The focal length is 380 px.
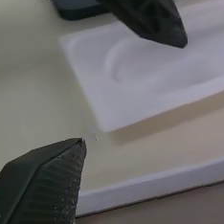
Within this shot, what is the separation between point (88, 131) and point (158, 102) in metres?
0.05

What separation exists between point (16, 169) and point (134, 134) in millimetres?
157

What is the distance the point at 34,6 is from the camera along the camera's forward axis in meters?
0.34

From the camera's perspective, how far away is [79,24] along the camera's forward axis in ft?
1.00

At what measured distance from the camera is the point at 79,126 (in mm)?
238

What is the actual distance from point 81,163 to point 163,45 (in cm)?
19.7

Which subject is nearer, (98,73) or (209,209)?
(209,209)

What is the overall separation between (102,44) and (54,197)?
211 millimetres

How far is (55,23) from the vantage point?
0.31 meters

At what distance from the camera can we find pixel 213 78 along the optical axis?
0.842 feet

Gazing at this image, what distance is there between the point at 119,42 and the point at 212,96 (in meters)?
0.08

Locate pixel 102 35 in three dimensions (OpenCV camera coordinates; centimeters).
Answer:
(-0.6, -5.6, 28.7)

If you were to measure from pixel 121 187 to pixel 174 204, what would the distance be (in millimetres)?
30

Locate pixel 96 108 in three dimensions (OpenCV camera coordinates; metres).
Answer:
(-0.009, -0.002, 0.245)

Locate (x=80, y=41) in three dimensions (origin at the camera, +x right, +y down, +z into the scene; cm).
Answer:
(-2.1, -5.1, 28.5)

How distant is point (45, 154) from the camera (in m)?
0.09

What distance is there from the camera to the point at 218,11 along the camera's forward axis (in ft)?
1.01

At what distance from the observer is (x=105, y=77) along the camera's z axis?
262mm

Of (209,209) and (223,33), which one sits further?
(223,33)

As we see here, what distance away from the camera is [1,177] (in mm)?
76
